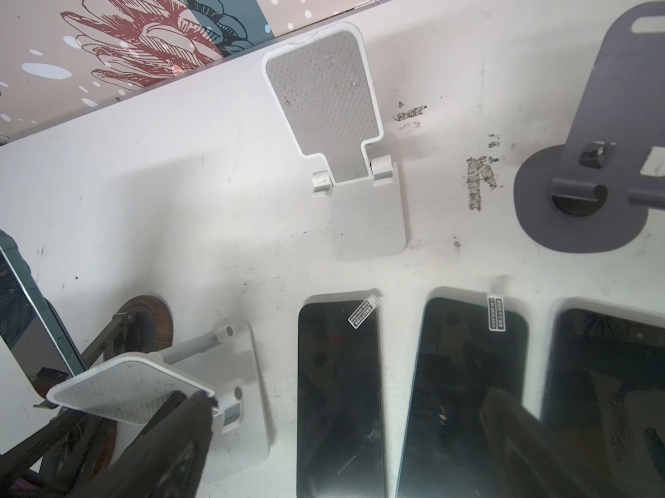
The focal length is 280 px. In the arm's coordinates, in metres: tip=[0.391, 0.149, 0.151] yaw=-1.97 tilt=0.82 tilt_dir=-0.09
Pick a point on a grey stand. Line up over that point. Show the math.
Grey stand: pixel (644, 129)
Going straight down, the gripper lands at: (403, 364)
Offset right in the picture ~ 0.138 m
Offset up in the picture ~ 0.111 m
Picture right, in the arm's axes = (cos(yaw), sin(yaw)) = (cos(-1.97), sin(-1.97)) = (-0.389, -0.921)
Picture up, in the arm's axes = (-sin(yaw), cos(yaw)) = (0.921, -0.389)
Move = offset right * picture right + offset up * picture up = 0.138 * (-0.389, -0.921) + 0.111 * (0.921, -0.389) = (0.049, -0.170) m
Goal = tip + move = (0.391, 0.149) + (0.049, -0.170) = (0.440, -0.021) m
Length of the move = sqrt(0.049**2 + (-0.170)**2) = 0.177 m
Lined up already (within 0.02 m)? 0.177 >= 0.02, so no
